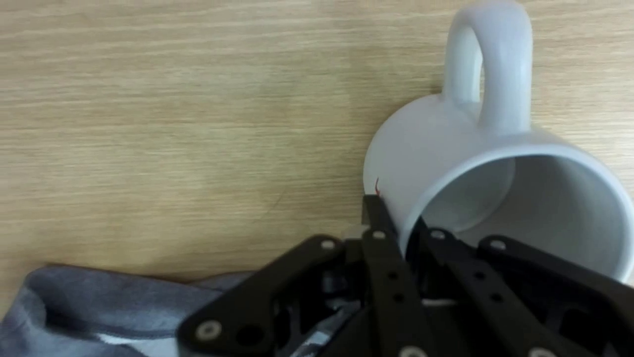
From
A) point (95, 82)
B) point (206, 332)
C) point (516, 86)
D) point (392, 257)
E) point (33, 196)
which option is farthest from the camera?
point (33, 196)

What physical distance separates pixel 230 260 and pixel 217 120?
0.320ft

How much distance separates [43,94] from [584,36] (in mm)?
318

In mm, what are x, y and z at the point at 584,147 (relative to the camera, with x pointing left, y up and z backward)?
(-167, 21, -230)

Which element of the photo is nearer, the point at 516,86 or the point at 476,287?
the point at 476,287

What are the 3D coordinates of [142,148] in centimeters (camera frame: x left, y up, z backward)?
(11.1, 1.9, -22.8)

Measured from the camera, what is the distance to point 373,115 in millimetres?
222

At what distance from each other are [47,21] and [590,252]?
0.973 feet

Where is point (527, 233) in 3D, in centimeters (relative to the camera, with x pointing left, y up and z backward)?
(-10.9, -2.8, -19.2)

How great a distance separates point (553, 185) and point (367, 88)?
110mm

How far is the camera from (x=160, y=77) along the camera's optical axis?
0.21 metres

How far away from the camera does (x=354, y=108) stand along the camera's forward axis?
0.22m

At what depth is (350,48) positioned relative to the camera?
0.21 m

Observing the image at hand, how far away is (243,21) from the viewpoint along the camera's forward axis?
205mm

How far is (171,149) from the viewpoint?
228 millimetres

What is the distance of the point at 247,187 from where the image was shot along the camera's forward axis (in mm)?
237

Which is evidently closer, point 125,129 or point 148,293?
point 125,129

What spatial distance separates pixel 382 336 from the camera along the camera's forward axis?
0.07 metres

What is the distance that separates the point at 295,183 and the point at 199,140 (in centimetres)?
6.6

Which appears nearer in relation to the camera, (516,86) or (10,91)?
(516,86)

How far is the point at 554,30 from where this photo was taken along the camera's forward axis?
20.7 centimetres

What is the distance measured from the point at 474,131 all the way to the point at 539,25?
0.375 ft

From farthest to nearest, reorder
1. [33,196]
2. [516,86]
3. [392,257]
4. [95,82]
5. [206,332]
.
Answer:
1. [33,196]
2. [95,82]
3. [516,86]
4. [392,257]
5. [206,332]
